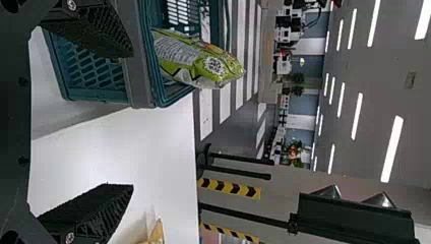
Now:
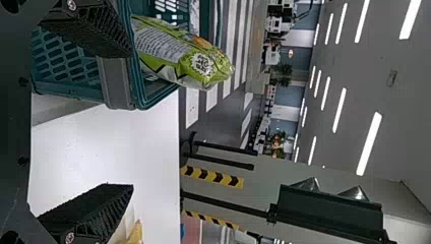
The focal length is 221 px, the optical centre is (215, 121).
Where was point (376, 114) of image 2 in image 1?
[397, 118]
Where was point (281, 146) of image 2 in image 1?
[298, 156]
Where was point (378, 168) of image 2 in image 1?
[404, 174]
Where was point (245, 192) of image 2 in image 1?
[263, 203]
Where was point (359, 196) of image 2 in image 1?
[385, 203]
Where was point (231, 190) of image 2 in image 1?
[248, 201]
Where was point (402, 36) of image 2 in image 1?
[417, 36]
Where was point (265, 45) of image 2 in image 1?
[276, 55]
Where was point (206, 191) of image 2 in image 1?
[224, 203]
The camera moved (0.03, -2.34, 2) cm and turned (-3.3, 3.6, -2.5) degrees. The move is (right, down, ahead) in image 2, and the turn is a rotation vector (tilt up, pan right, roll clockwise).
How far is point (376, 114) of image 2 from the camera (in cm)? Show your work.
Same point in image 1: (397, 118)
Lens distortion: small
Without the rotation = (397, 118) rotated by (3.3, -3.6, 2.5) degrees = (375, 113)
Shift in x = 375 - 376 = -1 px, too small to triangulate
Depth ≈ 369.9 cm
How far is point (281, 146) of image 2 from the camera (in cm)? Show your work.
Same point in image 1: (298, 156)
Lens distortion: small
Without the rotation = (298, 156) rotated by (3.3, -3.6, 2.5) degrees = (281, 146)
Shift in x = 281 - 281 = 0 px, too small to triangulate
Depth ≈ 1103.7 cm
